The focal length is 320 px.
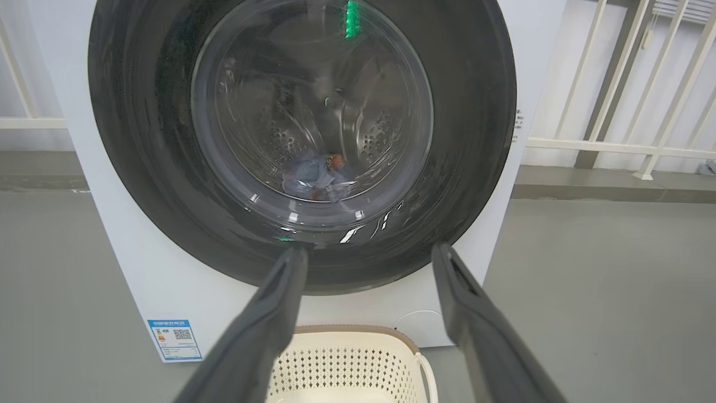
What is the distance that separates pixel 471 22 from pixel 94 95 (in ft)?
1.257

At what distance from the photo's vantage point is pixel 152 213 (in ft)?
1.272

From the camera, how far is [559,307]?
0.732 m

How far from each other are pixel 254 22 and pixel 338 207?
0.839ft

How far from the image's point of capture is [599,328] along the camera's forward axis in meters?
0.674

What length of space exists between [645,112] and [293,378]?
5.325 feet

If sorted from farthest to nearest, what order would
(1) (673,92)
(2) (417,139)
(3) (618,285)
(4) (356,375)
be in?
(1) (673,92) > (3) (618,285) > (4) (356,375) > (2) (417,139)

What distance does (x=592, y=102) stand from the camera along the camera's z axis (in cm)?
127.5

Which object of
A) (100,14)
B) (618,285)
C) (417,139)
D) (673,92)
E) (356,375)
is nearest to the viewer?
(100,14)

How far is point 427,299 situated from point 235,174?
0.375 metres

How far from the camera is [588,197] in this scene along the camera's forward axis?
4.149 feet

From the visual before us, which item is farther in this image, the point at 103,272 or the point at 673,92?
the point at 673,92

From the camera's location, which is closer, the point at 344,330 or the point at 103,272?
the point at 344,330

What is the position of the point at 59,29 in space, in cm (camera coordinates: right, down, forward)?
(-29.5, -17.0, 30.8)

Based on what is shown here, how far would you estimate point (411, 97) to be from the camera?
15.36 inches

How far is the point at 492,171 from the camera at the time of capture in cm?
38.3

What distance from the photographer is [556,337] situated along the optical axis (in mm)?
655

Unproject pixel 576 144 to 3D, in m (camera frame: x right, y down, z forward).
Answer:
(0.941, -0.244, 1.289)

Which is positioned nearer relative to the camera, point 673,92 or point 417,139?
point 417,139

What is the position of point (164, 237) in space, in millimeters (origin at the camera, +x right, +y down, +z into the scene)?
(-266, 50, 446)

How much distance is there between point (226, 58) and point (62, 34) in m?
0.153

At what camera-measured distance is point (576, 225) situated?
3.509 ft

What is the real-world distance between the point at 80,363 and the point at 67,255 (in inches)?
16.54
